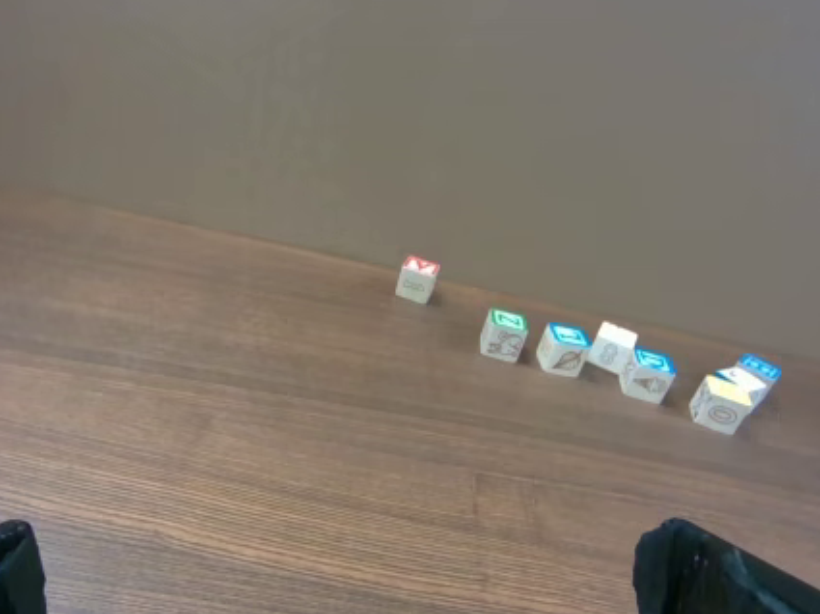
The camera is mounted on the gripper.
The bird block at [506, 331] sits 42.5 centimeters from the gripper's fingertips.
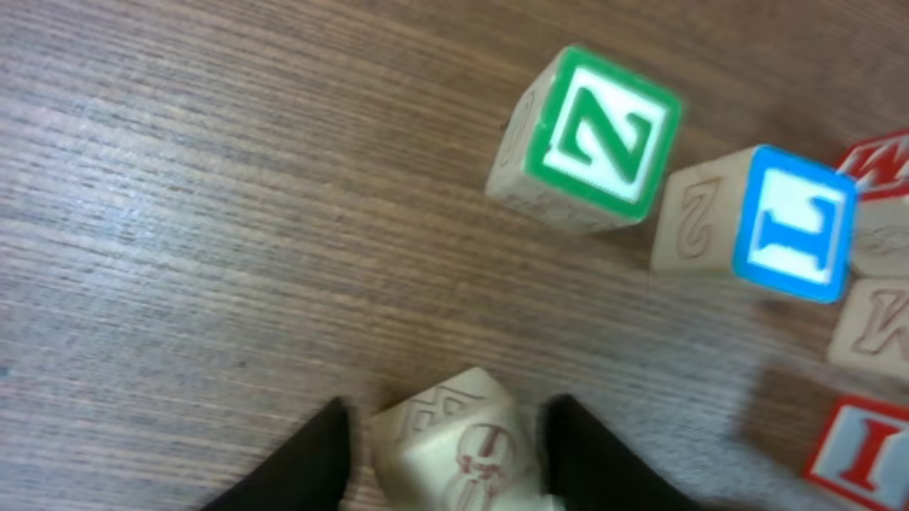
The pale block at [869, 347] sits 12.4 centimeters from the gripper's fingertips.
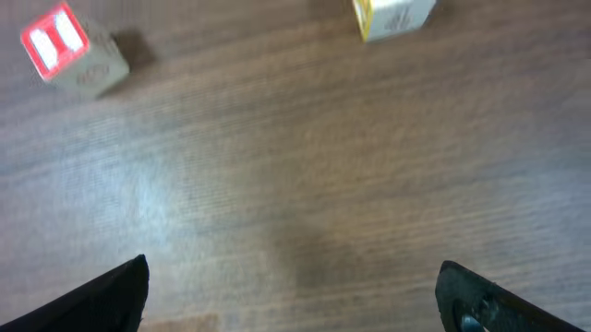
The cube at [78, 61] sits 14.6 centimeters from the gripper's fingertips.
